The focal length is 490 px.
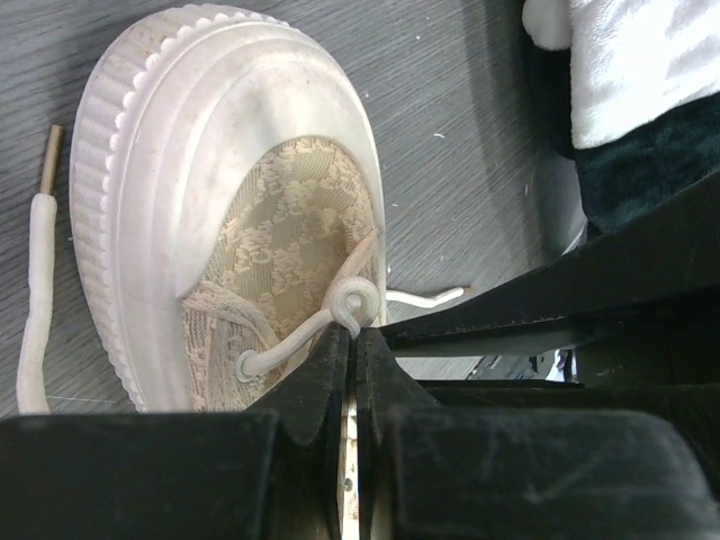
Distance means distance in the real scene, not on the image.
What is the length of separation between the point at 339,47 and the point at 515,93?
0.161 metres

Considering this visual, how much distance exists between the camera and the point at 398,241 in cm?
25.2

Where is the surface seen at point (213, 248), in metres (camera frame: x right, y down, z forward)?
(-0.035, -0.005, 0.116)

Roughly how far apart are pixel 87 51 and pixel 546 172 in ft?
1.070

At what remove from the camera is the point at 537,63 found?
0.965ft

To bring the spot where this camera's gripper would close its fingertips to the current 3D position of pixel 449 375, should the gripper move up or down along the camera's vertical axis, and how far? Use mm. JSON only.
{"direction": "down", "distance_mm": 53}

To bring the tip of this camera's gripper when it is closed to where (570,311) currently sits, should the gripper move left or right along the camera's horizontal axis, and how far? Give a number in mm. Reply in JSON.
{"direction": "right", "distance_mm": 54}

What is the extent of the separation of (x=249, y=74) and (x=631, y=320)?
10.9 cm

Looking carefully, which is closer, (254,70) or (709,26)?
(254,70)

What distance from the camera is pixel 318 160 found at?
0.441 ft

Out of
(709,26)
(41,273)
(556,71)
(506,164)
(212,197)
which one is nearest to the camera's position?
(212,197)

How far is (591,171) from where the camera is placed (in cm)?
27.9

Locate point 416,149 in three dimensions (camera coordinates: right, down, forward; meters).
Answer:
(0.029, -0.061, 0.247)

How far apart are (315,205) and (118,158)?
59mm

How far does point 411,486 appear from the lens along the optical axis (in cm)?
3.1

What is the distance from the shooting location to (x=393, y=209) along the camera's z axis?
0.797ft

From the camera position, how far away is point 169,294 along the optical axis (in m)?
0.115

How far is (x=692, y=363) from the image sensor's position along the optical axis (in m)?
0.111

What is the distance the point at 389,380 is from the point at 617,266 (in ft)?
0.193

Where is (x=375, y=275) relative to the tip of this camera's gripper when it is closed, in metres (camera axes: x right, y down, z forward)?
(0.008, -0.017, 0.017)

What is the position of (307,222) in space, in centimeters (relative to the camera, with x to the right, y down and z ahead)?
(-1.7, -1.5, 15.6)

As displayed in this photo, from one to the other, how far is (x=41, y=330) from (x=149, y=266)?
0.045 m

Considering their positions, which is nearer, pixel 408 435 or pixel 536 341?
pixel 408 435

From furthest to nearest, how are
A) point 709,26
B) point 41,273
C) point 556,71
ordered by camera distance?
point 556,71 → point 709,26 → point 41,273

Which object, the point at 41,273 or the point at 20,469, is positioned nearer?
the point at 20,469

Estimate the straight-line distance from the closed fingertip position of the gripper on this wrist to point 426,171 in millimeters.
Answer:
135

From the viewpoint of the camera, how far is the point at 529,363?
43.2cm
